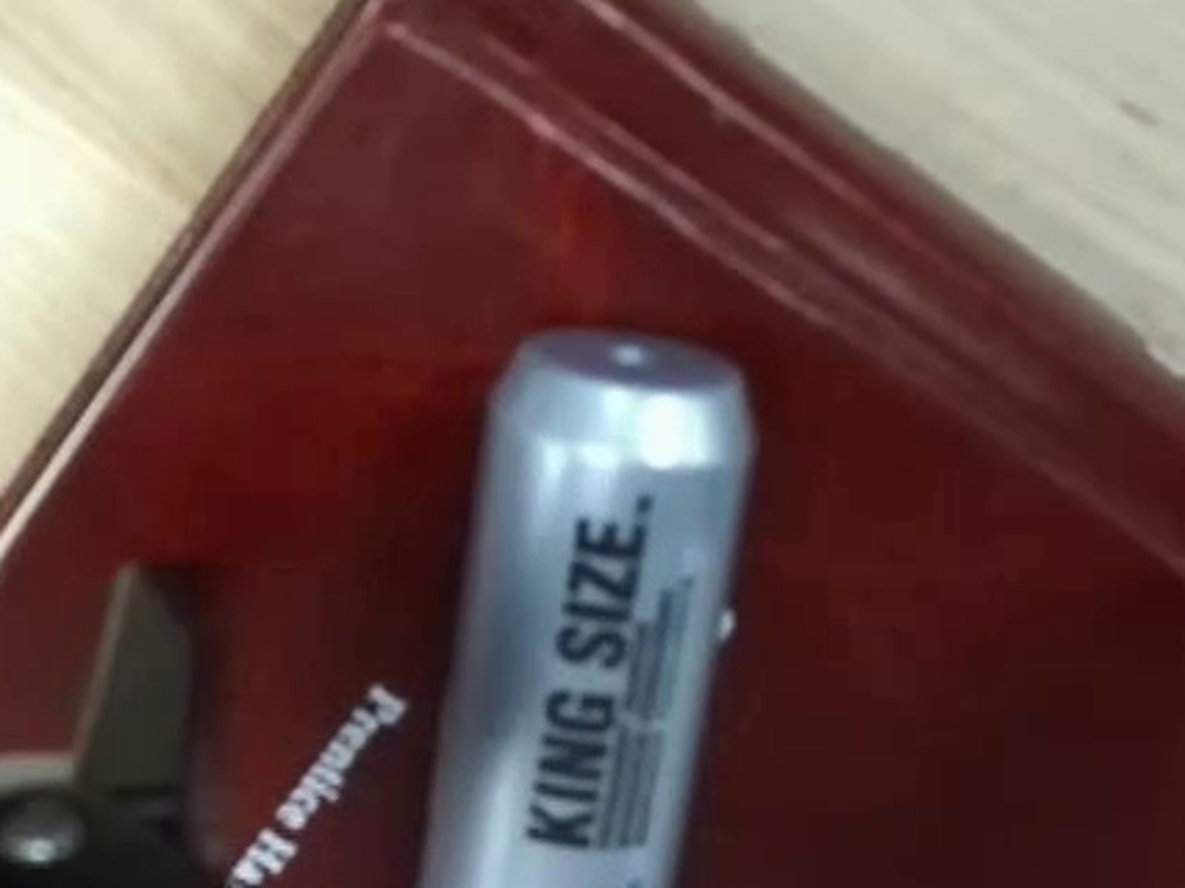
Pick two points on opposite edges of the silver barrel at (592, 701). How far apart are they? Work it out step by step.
True size ≈ 2.0 cm
Edges: (451, 679), (703, 719)
Size in the image = √((703 - 451)² + (719 - 679)²) = 255 px
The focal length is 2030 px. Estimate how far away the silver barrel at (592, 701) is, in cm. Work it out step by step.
Depth = focal length · true size / size in the image = 2030 · 2.0 / 255 = 15.9 cm
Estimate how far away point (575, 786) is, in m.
0.158
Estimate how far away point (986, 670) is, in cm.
17.7
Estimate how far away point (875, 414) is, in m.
0.169
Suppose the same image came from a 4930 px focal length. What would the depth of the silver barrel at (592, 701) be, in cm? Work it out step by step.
Depth = focal length · true size / size in the image = 4930 · 2.0 / 255 = 38.7 cm
